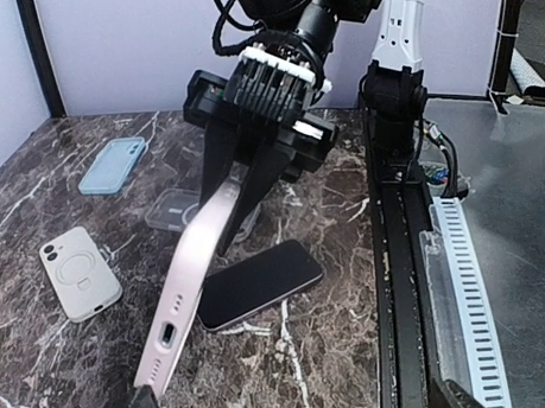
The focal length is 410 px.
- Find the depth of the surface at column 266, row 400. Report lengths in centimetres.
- roughly 34.5cm
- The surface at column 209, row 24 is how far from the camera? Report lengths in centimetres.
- roughly 74.9cm
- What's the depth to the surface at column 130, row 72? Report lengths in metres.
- roughly 0.846m
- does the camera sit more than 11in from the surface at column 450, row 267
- yes
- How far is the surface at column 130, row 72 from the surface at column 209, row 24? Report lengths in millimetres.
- roughly 227mm
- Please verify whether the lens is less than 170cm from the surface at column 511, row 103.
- yes
